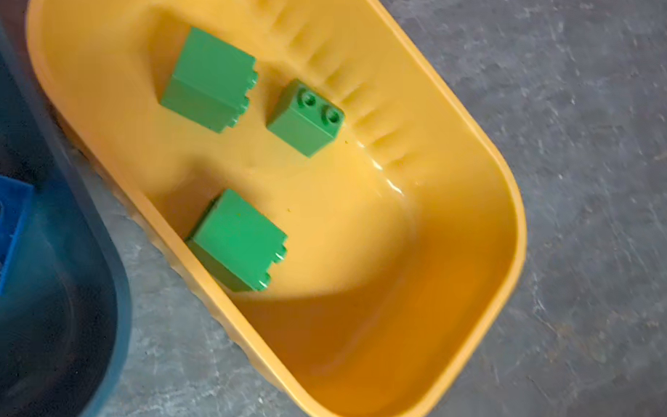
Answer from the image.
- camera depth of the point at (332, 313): 289 mm.
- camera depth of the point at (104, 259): 172 mm.
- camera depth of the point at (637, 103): 475 mm.
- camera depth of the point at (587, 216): 417 mm.
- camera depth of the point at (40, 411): 189 mm.
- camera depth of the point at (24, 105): 170 mm.
